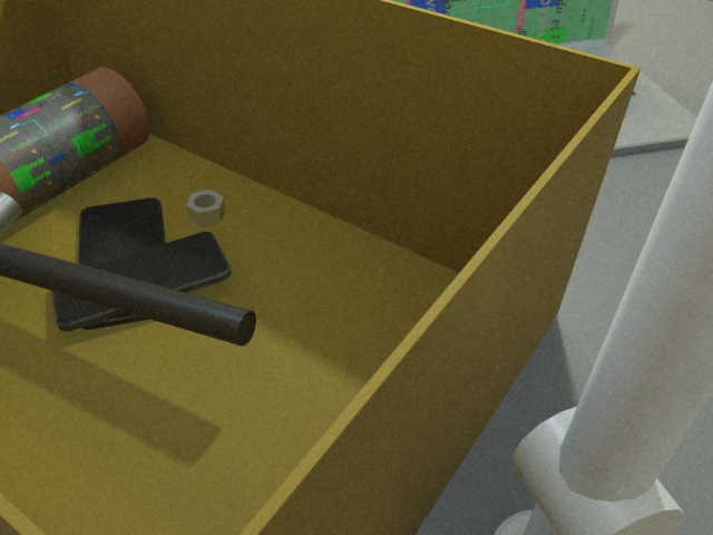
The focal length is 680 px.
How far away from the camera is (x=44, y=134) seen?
23.84 inches

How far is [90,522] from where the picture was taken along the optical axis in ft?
1.381

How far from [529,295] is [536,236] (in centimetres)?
6.7

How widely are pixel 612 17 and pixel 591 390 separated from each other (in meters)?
0.764

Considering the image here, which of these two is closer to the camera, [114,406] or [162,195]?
[114,406]

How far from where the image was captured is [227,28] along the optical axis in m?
0.590

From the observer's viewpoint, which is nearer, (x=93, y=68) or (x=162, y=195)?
(x=162, y=195)

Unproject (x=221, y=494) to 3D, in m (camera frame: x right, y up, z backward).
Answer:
(-0.088, -0.148, -0.438)

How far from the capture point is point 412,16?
0.481m

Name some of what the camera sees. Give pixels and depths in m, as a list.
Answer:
- hammer [67,279]: 0.490 m
- nut [205,207]: 0.629 m
- phone [155,266]: 0.567 m

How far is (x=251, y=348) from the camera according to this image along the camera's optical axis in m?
0.529

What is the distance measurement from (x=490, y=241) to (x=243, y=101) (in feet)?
1.313

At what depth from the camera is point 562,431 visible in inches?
12.60

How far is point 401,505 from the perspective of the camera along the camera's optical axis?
1.164 feet

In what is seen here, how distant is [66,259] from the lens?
0.597 metres

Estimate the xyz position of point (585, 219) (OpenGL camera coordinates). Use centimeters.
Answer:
(15.9, 3.4, -48.2)

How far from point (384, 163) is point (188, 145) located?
0.835 feet

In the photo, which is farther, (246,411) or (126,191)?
(126,191)
